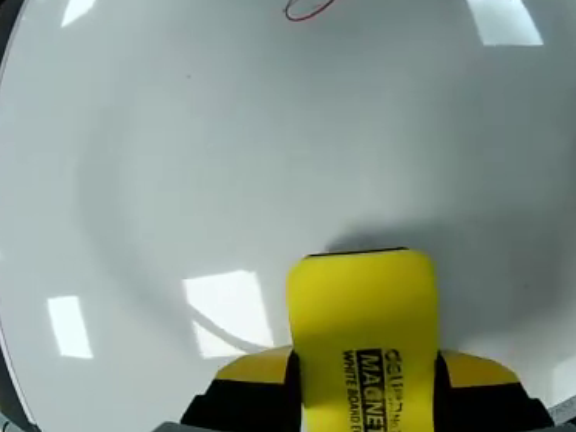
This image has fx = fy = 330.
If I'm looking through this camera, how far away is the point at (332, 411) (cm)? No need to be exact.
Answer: 9 cm
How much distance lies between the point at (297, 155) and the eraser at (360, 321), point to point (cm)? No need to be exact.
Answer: 8 cm
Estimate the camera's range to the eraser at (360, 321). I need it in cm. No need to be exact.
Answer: 9 cm
